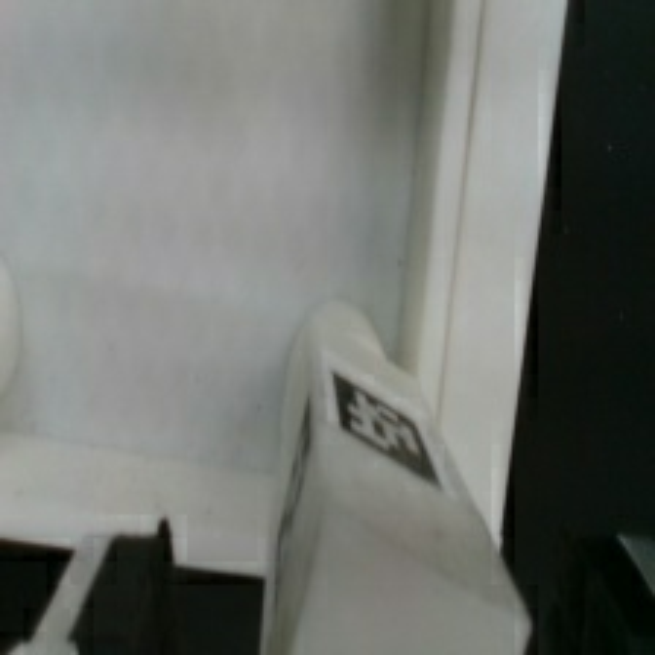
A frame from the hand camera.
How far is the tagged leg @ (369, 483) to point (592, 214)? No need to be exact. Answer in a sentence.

A string stretched from the tagged leg @ (369, 483) to point (592, 214) would measure 0.12m.

